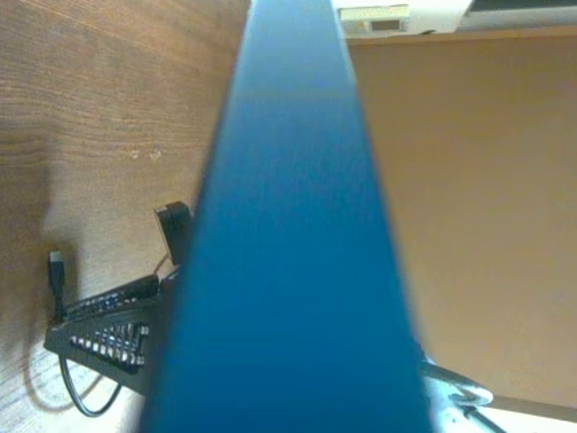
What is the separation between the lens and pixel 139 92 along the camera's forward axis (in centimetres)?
42.4

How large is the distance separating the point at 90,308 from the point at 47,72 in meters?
0.173

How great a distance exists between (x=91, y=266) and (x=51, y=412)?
0.114 m

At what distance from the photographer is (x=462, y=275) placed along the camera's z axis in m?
0.971

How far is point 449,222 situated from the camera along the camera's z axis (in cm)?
96.7

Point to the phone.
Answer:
(291, 242)

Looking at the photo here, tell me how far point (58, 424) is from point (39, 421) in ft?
0.070

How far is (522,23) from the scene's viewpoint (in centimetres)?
87.0

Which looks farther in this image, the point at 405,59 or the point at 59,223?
the point at 405,59

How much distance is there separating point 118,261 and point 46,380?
0.116 meters

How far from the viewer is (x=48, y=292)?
32.1 centimetres

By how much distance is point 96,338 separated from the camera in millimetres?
300

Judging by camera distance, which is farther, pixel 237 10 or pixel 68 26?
pixel 237 10

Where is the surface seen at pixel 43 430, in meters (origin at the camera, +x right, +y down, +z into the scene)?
(-0.182, 0.159, 0.321)

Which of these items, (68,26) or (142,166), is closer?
(68,26)

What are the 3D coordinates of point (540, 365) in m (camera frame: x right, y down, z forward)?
(0.561, 0.332, 0.956)

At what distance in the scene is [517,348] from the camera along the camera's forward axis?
962 millimetres

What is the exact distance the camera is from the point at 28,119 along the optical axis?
29.7 cm
